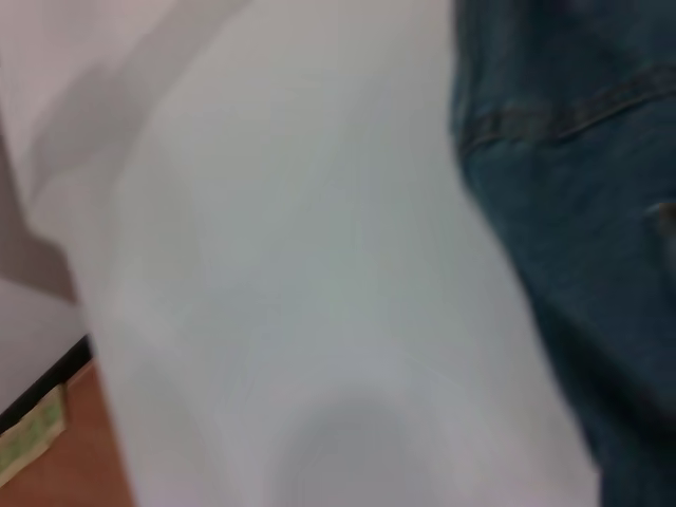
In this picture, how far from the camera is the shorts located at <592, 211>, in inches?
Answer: approx. 9.6 in
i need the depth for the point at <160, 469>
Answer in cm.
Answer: approx. 30.7 cm
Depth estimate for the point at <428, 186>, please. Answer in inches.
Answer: approx. 11.2 in
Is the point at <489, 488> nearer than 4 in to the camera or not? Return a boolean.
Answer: false
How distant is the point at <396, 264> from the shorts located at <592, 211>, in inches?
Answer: approx. 3.2 in
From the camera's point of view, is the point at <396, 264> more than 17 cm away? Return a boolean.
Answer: true
